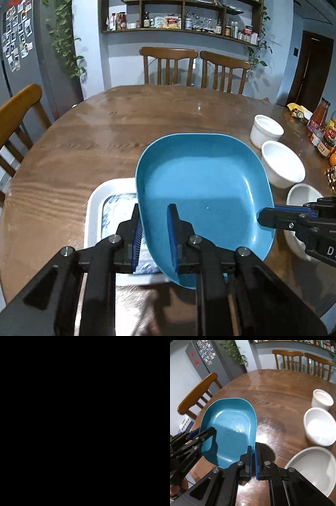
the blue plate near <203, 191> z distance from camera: 15cm
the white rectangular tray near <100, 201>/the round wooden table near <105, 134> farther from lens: the round wooden table
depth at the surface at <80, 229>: 19cm
